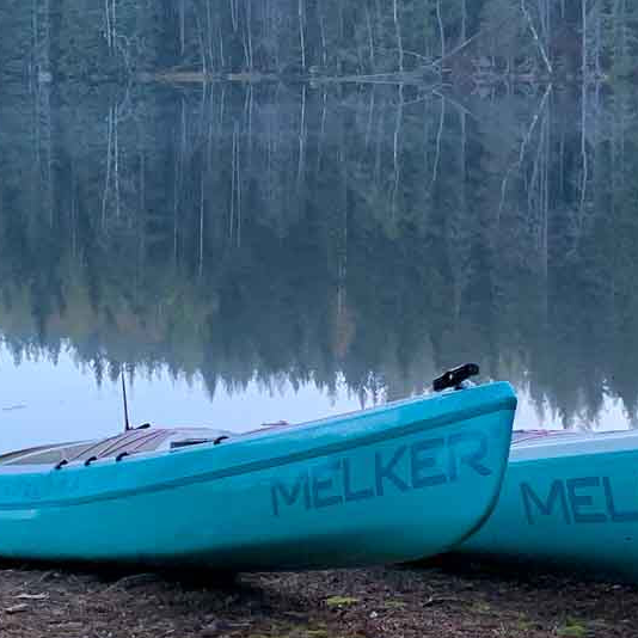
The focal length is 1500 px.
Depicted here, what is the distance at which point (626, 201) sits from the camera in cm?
2360

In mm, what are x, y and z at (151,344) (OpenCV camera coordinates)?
(-1552, 238, 13912)

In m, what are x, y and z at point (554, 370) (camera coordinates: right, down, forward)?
(2.00, 0.44, 12.66)

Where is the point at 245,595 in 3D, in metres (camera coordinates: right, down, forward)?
(-0.27, 1.02, 5.52)

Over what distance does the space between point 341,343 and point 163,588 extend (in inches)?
332

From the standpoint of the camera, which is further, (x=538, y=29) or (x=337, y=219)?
(x=538, y=29)

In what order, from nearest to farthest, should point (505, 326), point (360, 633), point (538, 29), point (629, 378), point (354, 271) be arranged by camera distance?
1. point (360, 633)
2. point (629, 378)
3. point (505, 326)
4. point (354, 271)
5. point (538, 29)

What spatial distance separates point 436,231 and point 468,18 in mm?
56631

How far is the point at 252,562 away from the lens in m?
5.39

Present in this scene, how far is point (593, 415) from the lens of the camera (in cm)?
1100

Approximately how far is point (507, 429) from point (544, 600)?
0.91 metres

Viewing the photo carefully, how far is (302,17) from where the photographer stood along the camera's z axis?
77.2m

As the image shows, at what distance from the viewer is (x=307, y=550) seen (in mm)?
5220

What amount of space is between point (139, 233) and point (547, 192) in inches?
287

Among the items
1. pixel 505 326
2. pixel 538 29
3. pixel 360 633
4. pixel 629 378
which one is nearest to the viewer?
pixel 360 633

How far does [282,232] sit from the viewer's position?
69.3 feet

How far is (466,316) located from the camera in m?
15.3

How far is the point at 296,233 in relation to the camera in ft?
69.2

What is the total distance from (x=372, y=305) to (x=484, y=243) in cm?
459

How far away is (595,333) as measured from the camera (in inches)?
557

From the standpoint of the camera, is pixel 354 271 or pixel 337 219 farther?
pixel 337 219

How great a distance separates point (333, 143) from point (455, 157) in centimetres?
479

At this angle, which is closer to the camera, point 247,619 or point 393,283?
point 247,619
